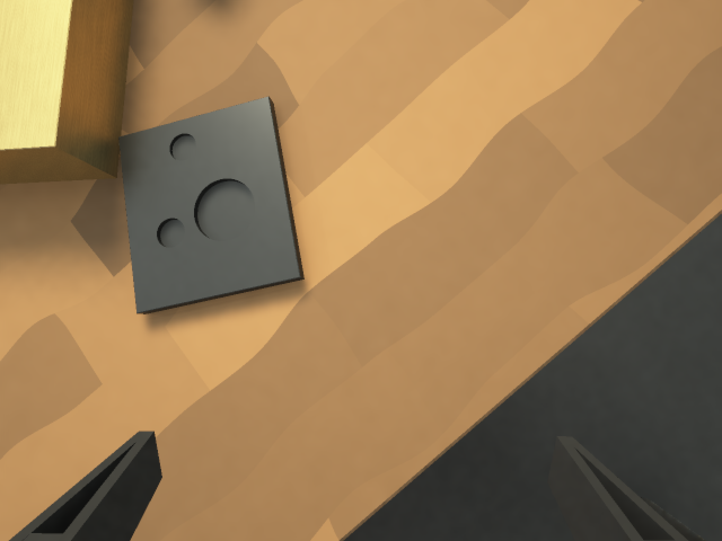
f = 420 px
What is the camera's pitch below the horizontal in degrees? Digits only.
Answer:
78
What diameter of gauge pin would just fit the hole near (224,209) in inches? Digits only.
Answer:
1.6
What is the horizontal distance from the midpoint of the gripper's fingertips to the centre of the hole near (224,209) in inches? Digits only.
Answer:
6.0
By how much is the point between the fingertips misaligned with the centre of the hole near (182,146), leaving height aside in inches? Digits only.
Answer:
8.2
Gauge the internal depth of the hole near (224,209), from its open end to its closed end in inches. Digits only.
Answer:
0.2
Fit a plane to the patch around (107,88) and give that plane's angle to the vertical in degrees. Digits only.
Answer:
0
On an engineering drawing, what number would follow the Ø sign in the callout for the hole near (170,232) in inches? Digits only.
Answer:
0.8
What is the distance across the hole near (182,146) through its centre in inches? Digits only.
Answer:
0.8
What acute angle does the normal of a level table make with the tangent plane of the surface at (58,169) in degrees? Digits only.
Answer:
0
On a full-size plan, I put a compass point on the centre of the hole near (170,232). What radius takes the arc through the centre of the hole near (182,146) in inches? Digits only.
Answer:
2.3
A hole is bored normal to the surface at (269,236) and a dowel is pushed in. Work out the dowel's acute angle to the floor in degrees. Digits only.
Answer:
90
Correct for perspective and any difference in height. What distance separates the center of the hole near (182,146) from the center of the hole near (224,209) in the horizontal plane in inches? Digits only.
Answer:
2.2
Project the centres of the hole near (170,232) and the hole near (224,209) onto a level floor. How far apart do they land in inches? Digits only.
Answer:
1.5
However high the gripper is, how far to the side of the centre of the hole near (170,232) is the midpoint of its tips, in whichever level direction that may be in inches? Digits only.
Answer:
6.8
